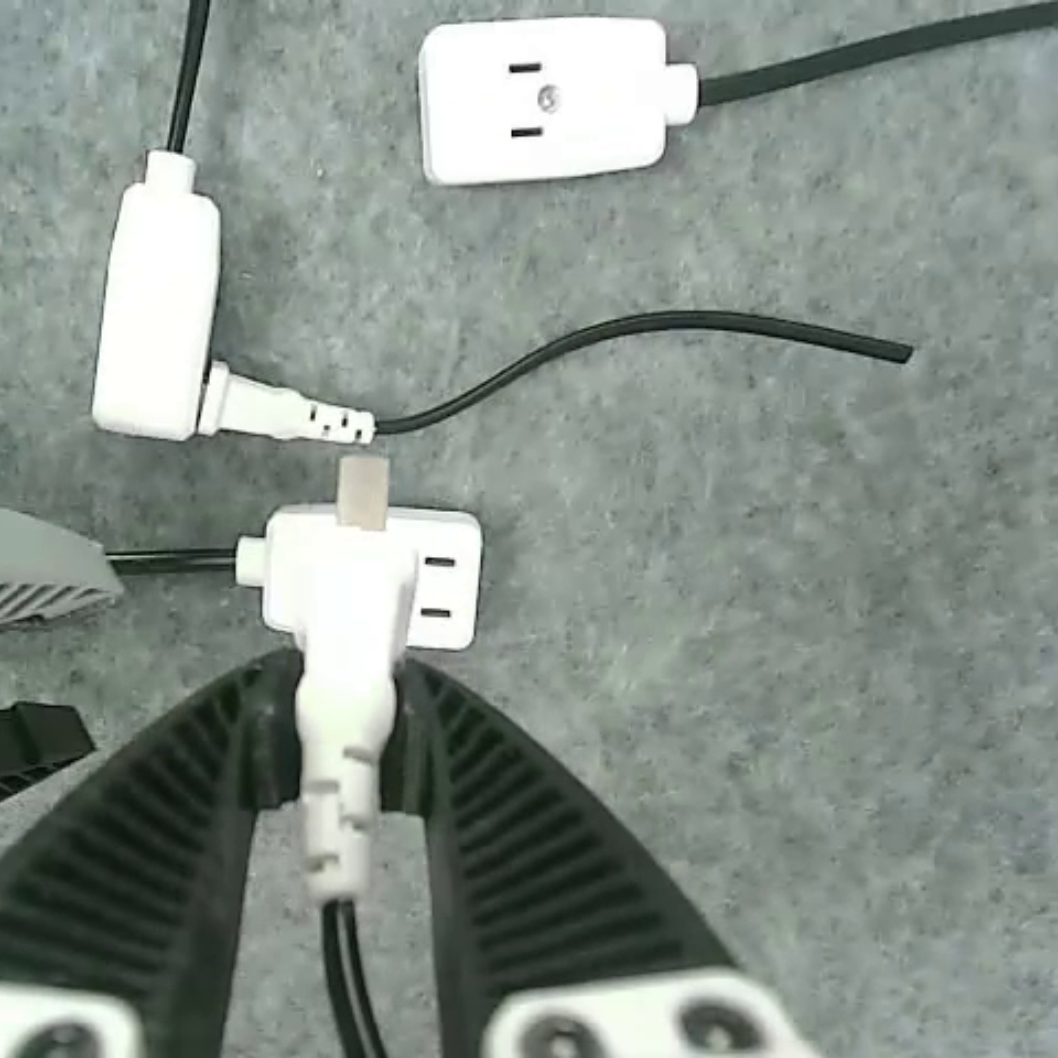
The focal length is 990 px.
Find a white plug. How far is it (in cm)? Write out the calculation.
Pixel: (532, 98)
Edge pixels: (422, 106), (697, 90)
Apparent span = √((697 − 422)² + (106 − 90)²) = 275 px
True span ≈ 5.8 cm
Distance = focal length × true span ÷ apparent span = 990 × 5.8 ÷ 275 = 20.9 cm
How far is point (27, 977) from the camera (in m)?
0.07
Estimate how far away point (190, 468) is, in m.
0.24
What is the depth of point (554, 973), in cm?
7.8
